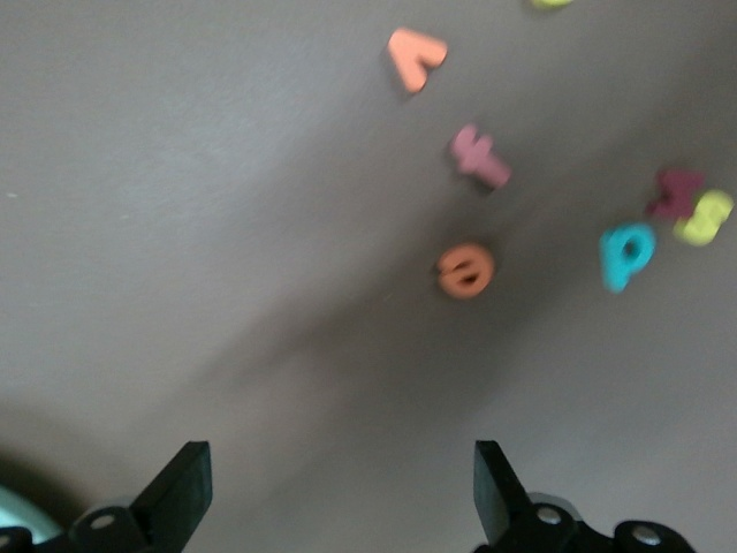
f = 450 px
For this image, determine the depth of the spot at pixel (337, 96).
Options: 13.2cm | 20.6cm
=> 20.6cm
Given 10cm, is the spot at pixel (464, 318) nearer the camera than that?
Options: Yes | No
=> No
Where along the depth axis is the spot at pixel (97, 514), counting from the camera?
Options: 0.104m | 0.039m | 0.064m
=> 0.104m
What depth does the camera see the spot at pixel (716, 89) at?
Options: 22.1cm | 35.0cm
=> 22.1cm
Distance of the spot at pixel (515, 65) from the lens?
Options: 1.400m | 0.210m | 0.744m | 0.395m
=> 0.210m
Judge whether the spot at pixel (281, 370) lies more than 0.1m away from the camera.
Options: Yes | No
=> Yes
